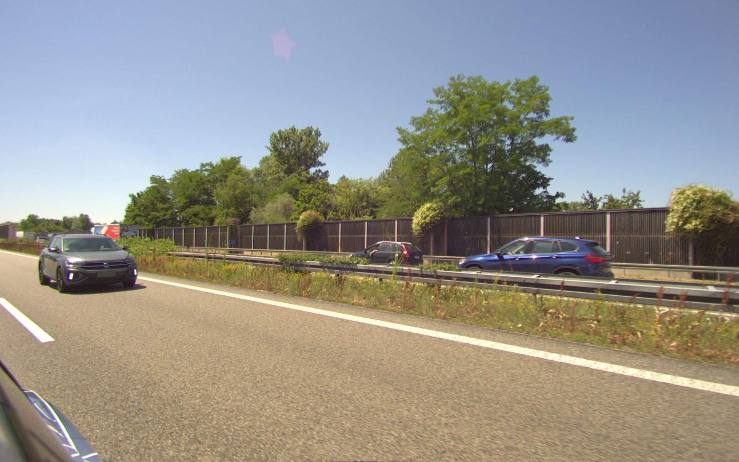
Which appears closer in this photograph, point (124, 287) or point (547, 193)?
point (124, 287)

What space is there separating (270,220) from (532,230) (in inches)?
1232

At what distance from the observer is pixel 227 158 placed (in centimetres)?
6917

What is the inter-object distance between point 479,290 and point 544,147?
89.3 feet

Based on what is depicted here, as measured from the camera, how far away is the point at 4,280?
522 inches

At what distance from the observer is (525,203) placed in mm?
31153

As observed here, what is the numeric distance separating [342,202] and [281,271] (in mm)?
34822

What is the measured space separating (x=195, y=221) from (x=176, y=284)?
56.0m

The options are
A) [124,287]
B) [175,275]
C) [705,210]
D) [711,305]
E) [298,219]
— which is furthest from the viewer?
[298,219]

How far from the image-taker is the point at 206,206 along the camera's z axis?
218ft

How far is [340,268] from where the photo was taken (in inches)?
424

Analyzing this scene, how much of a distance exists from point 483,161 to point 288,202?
32960 millimetres

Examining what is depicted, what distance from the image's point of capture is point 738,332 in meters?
4.78

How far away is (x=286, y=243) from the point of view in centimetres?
4453

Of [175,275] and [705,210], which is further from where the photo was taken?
[705,210]

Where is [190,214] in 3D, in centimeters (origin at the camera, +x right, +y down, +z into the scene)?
(-2848, -242, 6312)

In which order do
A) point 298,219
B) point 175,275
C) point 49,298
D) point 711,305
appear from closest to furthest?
point 711,305, point 49,298, point 175,275, point 298,219

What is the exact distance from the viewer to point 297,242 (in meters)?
42.8

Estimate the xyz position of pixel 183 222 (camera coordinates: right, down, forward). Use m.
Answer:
(-32.45, -1.23, 69.28)

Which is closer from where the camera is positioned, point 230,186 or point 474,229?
point 474,229

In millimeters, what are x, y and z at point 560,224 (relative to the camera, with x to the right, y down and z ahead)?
(13079, -316, 25561)

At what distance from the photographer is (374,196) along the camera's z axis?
47.1 meters

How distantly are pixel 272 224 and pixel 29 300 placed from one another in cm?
3843
